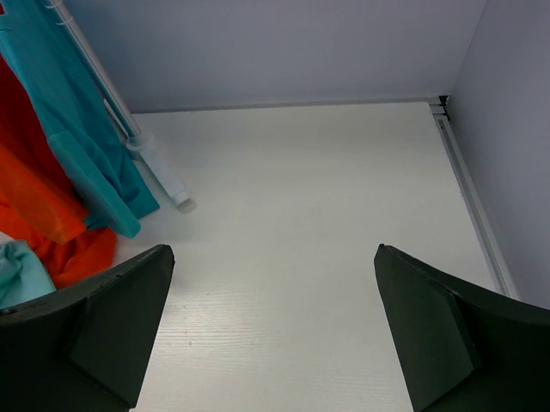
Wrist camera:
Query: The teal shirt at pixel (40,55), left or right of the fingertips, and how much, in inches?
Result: Left by 10.6 inches.
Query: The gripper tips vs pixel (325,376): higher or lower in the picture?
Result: Higher.
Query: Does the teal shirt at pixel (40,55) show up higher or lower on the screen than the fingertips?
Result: Higher.
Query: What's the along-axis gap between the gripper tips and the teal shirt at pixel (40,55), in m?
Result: Approx. 0.301 meters.
